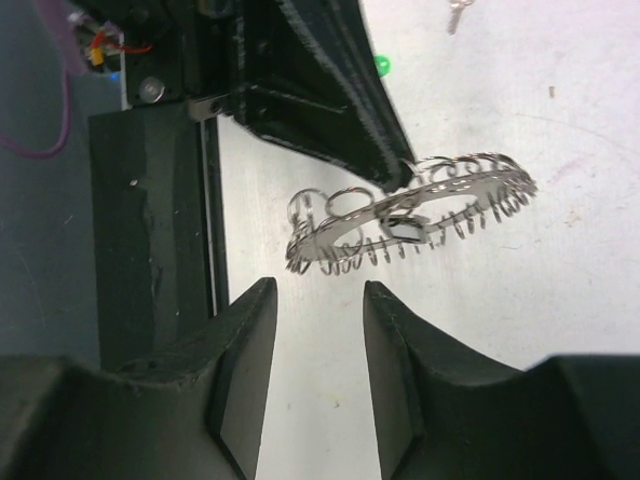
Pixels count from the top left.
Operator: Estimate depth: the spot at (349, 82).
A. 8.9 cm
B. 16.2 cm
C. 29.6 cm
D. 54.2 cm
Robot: B. 16.2 cm
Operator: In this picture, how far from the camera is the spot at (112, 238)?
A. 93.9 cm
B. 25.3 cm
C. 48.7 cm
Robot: C. 48.7 cm
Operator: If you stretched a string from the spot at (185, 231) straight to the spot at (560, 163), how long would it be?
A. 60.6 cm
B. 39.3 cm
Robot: B. 39.3 cm
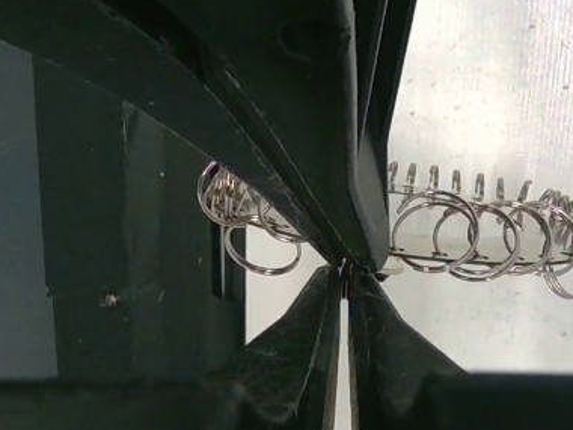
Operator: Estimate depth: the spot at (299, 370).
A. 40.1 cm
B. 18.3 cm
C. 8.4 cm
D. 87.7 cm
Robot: C. 8.4 cm
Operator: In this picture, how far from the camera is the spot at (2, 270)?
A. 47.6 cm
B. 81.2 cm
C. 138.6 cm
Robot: A. 47.6 cm
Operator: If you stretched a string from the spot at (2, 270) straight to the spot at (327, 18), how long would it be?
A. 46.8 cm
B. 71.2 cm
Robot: A. 46.8 cm
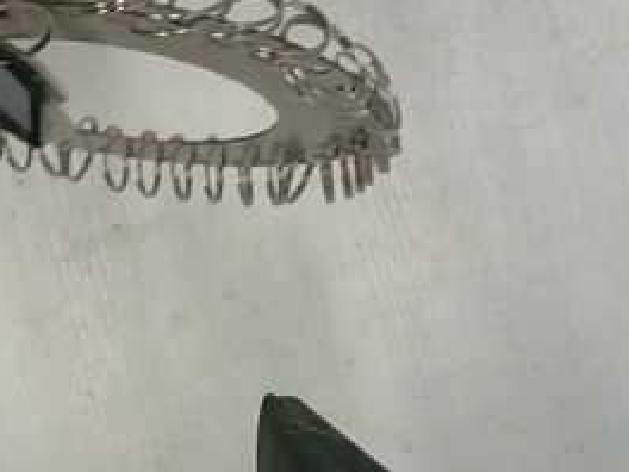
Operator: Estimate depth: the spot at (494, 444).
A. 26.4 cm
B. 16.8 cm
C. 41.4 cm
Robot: C. 41.4 cm
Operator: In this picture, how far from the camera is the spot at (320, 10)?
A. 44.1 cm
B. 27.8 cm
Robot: A. 44.1 cm
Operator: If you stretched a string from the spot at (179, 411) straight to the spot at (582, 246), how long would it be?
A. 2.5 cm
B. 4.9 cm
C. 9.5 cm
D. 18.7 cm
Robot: D. 18.7 cm
